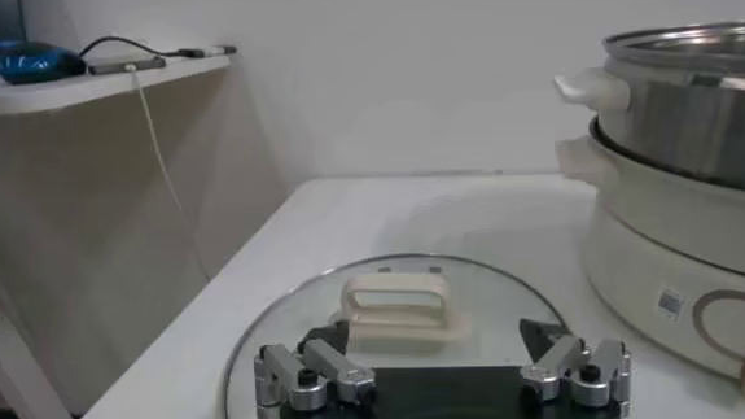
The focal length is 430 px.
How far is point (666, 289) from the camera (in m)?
0.310
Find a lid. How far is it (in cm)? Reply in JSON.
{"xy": [489, 296], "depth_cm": 40.9}
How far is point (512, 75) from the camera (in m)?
0.630
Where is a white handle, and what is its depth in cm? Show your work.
Location: (592, 87)
Opposite edges: (556, 89), (629, 89)
Size in the image = 629 - 556 = 73 px
True size: about 5.1 cm
Distance = focal length * true size / size in the image = 430 * 5.1 / 73 = 30.0 cm
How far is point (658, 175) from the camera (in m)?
0.282
